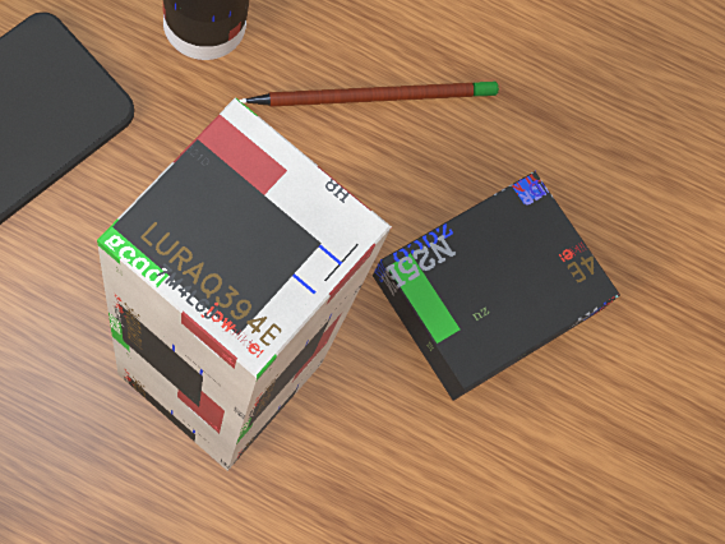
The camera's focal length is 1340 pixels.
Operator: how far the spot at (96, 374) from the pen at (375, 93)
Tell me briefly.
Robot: The distance of the spot at (96, 374) from the pen at (375, 93) is about 198 mm.
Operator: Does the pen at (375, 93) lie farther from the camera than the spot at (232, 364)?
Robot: Yes
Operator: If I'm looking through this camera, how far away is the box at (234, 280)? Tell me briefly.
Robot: The box at (234, 280) lies at roughly 430 mm from the camera.
